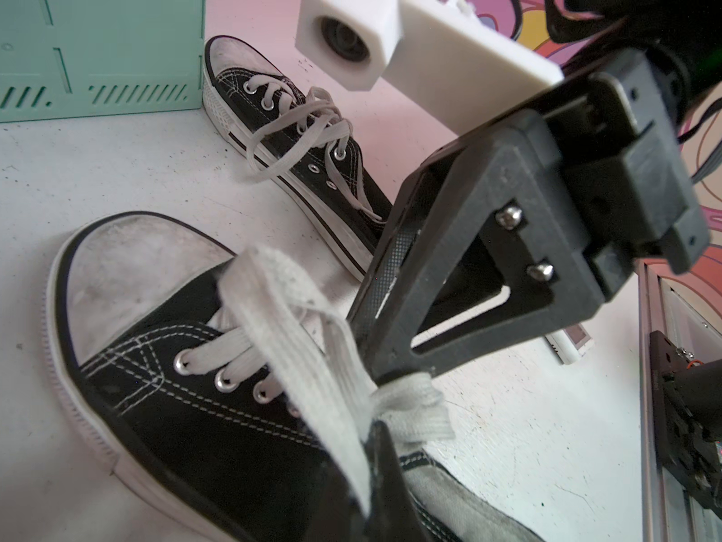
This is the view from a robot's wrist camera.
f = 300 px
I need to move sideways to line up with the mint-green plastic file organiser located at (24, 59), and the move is seven inches to the left.
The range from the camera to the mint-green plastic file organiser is six inches.
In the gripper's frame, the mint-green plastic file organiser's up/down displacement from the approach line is four inches up.
